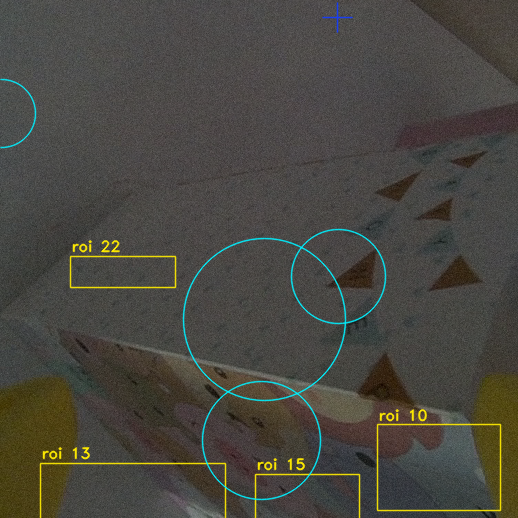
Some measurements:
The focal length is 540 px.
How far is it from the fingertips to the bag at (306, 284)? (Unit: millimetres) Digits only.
64

